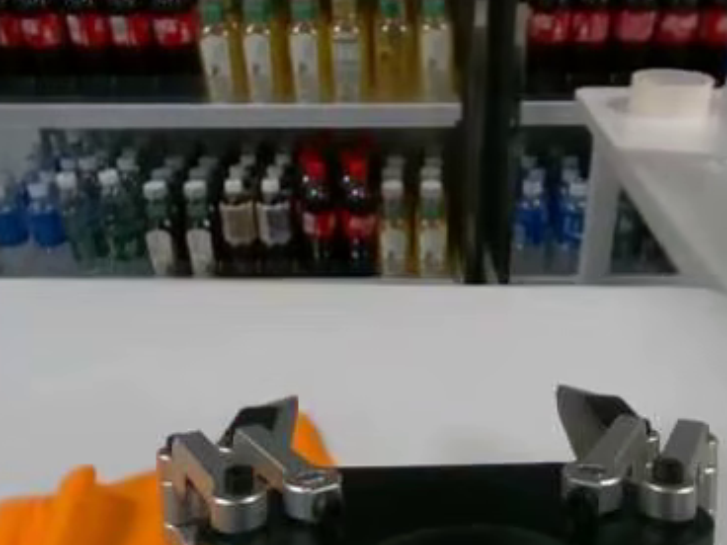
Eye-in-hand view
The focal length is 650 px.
point (198,348) depth	15.0 inches
distance from point (161,178) to point (413,368)	39.0 inches
point (168,212) ↔ point (34,222) distance	9.4 inches
less depth (point (168,212) vs point (615,103))	point (615,103)
distance from point (615,103) to point (198,348)	26.7 inches
